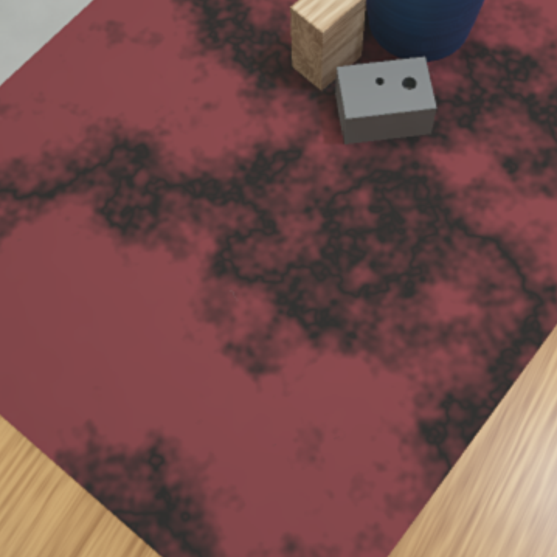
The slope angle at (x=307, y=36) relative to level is 90°.
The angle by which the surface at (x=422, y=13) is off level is 86°.
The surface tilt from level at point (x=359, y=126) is 90°.
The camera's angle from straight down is 22°.
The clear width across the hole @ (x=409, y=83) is 1 centimetre.
